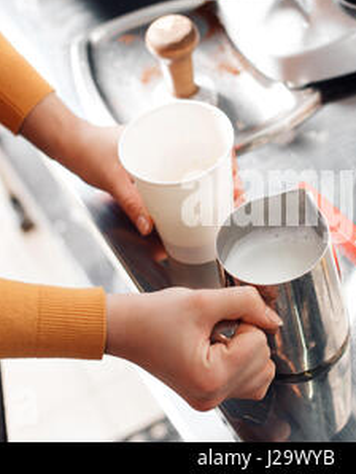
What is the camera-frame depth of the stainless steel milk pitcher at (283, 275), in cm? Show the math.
Edge pixels: (259, 198), (309, 375)
Real size across the line of sight ≈ 17.4 cm
Apparent size = sqrt((309 - 259)^2 + (375 - 198)^2) = 184 px
Focal length ≈ 800 px
Distance from the camera = focal length * real size / apparent size = 800 * 17.4 / 184 = 75.7 cm
